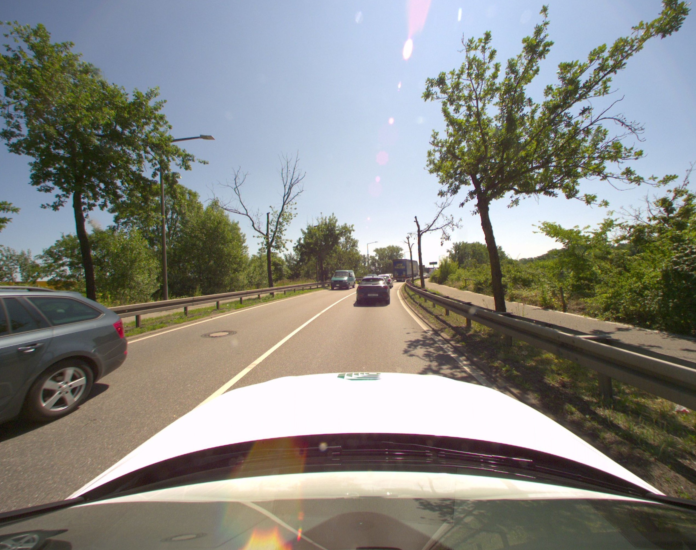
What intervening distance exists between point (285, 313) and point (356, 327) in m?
4.14

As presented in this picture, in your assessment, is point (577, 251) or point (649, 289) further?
point (577, 251)

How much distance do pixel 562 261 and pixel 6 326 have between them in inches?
543

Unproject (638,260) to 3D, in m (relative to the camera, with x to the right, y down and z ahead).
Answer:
(7.55, -0.36, 6.69)

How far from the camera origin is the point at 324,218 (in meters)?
31.8

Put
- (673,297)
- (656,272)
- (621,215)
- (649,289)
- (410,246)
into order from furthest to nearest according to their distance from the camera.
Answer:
(410,246), (621,215), (649,289), (656,272), (673,297)

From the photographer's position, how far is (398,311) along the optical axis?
10.8m

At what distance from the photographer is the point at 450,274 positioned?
24.9 meters

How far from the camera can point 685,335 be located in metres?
4.92

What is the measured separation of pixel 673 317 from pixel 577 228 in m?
7.04

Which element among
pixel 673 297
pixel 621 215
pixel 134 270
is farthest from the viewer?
pixel 134 270

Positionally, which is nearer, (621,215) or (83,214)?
(83,214)

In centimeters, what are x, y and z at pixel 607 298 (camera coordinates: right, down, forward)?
(692, 63, 692)

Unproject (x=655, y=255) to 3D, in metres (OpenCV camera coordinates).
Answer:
(6.79, -0.43, 5.69)

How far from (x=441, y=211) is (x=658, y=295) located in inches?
484

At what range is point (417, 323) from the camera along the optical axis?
8.12m

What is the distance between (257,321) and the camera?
9.02 meters

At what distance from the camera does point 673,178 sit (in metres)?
4.49

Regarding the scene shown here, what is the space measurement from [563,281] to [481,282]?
415cm

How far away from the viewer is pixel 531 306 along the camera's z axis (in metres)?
9.60

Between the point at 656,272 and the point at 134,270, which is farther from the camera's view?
the point at 134,270

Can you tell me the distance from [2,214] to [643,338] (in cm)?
2644

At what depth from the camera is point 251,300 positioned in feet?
53.6
